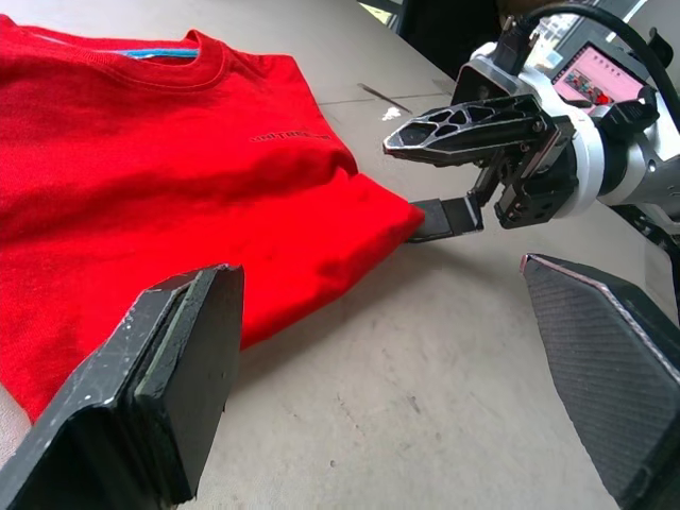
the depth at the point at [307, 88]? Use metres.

The camera is 0.357 m from the point at [307, 88].

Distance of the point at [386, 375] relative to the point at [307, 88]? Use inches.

Around 10.1 in.

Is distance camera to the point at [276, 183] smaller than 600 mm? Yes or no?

Yes

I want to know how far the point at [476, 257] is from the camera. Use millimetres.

Somewhere near 331 mm.

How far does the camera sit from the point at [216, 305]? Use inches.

Approximately 3.1 in.

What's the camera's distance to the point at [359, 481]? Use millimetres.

Roughly 170 mm.

